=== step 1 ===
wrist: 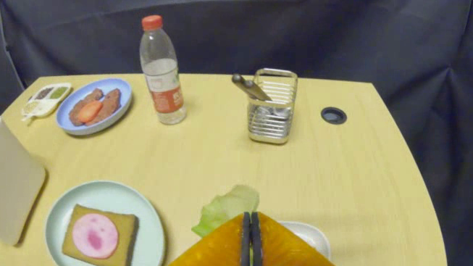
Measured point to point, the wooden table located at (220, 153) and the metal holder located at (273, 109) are 125mm apart.
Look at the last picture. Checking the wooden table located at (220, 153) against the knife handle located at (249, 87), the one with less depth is the knife handle.
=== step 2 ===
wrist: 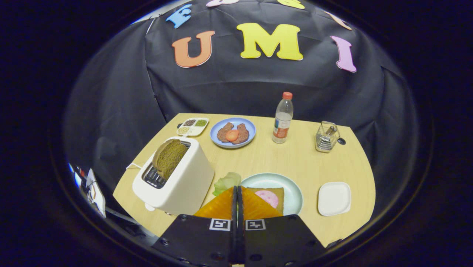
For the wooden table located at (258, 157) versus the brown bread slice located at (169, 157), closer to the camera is the brown bread slice.
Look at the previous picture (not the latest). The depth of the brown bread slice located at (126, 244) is 252mm.
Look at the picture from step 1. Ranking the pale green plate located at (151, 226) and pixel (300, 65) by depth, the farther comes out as pixel (300, 65).
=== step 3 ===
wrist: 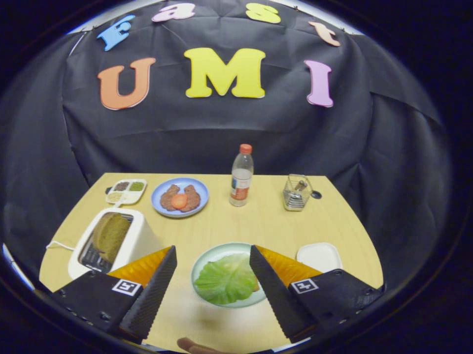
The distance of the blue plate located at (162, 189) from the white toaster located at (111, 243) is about 397mm.
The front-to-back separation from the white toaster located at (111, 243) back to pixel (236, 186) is 325mm.
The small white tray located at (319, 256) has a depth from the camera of 350mm.
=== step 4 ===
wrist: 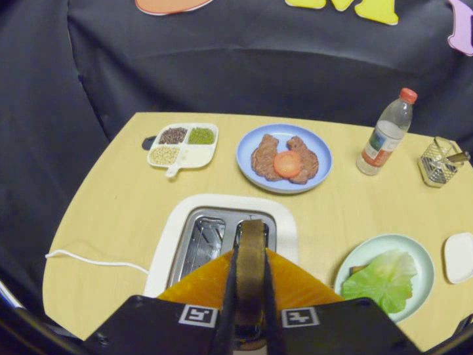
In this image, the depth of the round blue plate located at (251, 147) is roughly 469mm.
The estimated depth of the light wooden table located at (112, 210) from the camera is 376mm.
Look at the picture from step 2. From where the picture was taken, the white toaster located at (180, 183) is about 199mm away.
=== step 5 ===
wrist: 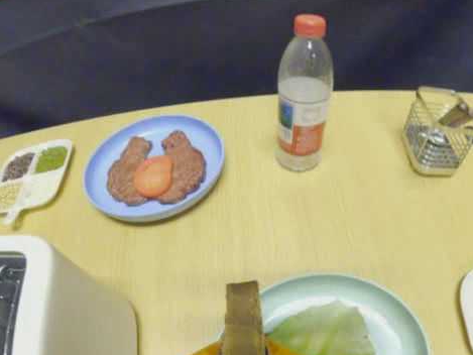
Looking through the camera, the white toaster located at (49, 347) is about 141mm away.
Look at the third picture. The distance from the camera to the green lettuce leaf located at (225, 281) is 270mm.
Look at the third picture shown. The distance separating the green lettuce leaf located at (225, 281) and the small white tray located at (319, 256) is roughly 275mm.
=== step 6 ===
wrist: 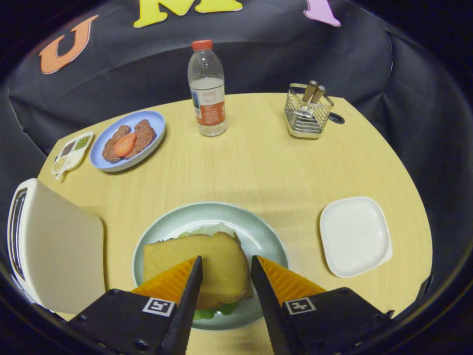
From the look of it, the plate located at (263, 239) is 217mm from the camera.
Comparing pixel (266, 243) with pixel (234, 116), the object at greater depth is pixel (234, 116).
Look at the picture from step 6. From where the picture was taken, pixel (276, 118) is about 409mm away.
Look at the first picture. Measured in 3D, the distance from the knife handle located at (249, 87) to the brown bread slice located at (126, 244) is 293mm.
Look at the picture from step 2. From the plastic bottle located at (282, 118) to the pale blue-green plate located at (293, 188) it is 269mm.
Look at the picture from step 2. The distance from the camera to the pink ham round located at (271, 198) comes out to 279mm.
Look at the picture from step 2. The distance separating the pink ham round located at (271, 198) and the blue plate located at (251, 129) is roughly 358mm.
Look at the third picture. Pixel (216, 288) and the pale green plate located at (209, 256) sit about 104mm from each other.
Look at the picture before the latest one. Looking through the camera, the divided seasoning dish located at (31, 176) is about 459mm away.
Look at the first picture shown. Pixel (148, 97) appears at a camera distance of 542mm.
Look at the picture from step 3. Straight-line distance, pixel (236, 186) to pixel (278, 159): 442mm.
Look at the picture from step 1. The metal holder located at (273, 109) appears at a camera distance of 378mm.
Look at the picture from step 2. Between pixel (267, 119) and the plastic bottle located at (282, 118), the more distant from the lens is pixel (267, 119).
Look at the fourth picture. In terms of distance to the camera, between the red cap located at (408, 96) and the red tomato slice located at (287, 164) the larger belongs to the red tomato slice.
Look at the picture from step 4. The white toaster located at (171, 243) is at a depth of 161mm.
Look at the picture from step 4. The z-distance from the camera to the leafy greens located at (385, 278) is 232mm.
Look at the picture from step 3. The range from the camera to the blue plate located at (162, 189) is 552mm.
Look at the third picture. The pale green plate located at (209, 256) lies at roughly 342mm from the camera.
